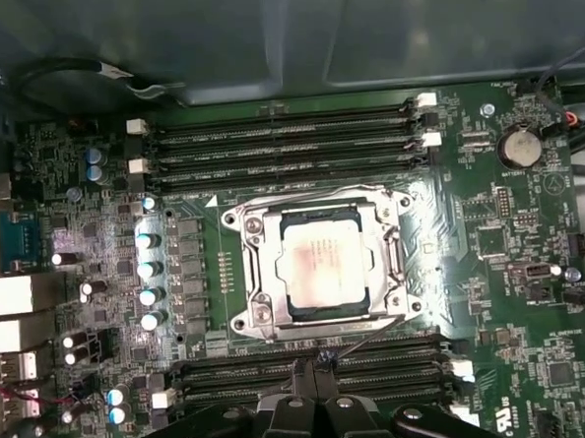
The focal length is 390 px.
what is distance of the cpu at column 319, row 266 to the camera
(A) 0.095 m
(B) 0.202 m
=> B
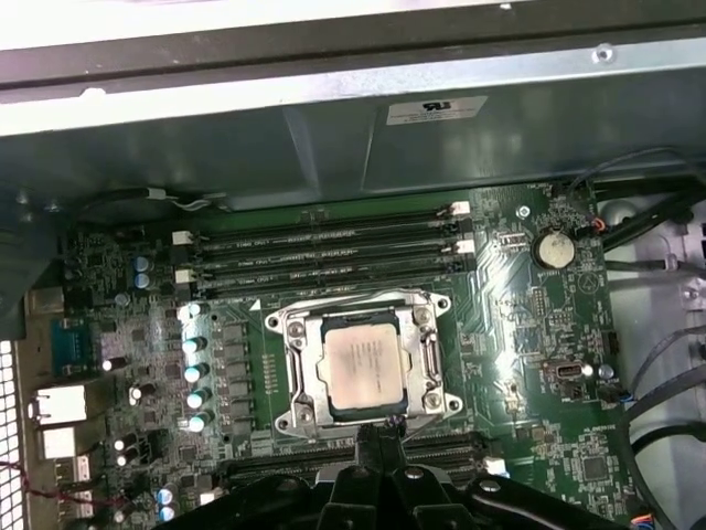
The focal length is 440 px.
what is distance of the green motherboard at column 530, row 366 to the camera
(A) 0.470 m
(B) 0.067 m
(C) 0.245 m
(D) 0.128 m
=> C
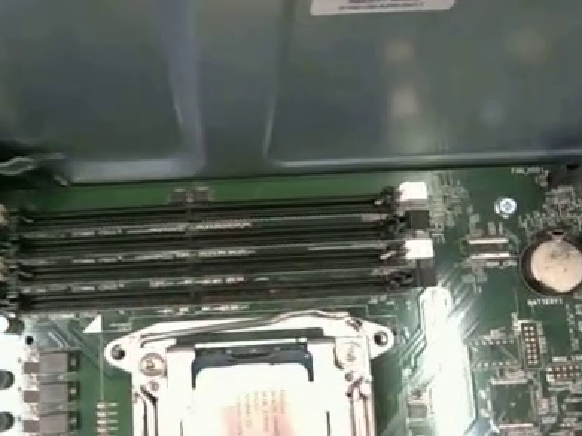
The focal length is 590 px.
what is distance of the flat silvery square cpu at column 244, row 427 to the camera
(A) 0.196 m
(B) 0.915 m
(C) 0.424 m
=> A
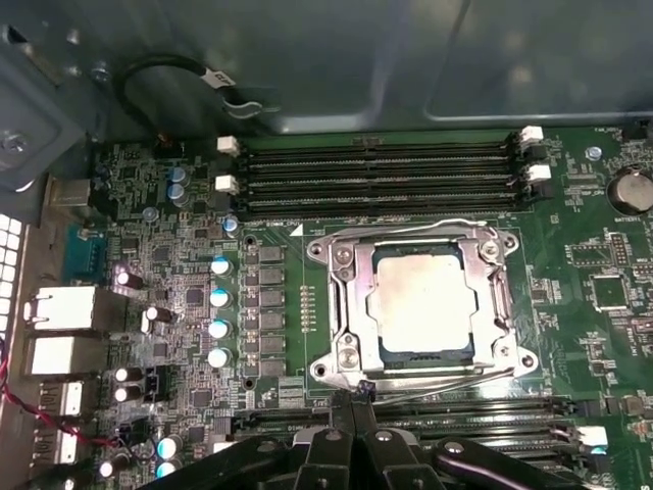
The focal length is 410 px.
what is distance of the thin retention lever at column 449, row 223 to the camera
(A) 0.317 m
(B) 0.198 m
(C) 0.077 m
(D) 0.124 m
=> B
